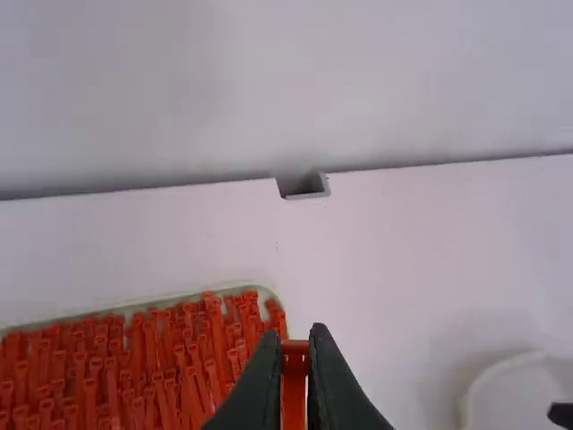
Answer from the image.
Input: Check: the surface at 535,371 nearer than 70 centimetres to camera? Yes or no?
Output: yes
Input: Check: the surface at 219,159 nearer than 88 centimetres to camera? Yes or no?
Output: yes
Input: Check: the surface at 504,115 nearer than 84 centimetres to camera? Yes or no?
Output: yes
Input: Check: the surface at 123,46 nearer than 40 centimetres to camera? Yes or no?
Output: yes
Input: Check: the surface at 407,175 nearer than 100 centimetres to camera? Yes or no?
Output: yes
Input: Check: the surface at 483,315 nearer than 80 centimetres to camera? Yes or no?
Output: yes
